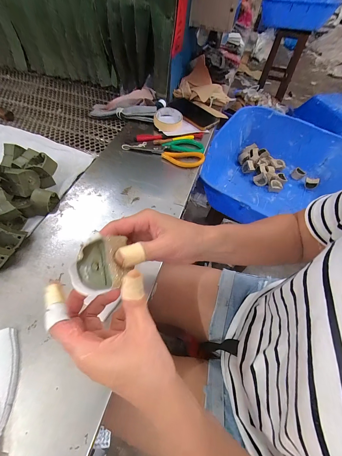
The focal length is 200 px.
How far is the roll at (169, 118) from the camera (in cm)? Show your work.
Endpoints: (153, 119), (182, 119)
Actual size ~ 8.2 cm
Apparent size = 182 - 153 = 29 px
Depth = focal length * actual size / apparent size = 200 * 8.2 / 29 = 56.6 cm
